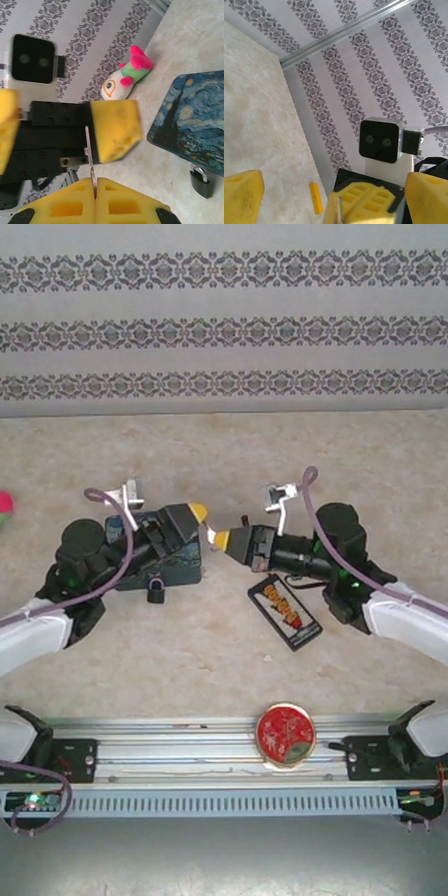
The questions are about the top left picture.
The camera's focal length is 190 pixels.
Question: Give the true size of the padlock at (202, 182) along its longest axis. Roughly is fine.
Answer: 48 millimeters

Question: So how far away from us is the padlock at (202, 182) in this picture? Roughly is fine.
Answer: 254 millimeters

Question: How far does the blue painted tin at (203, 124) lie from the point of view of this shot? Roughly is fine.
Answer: 240 millimeters

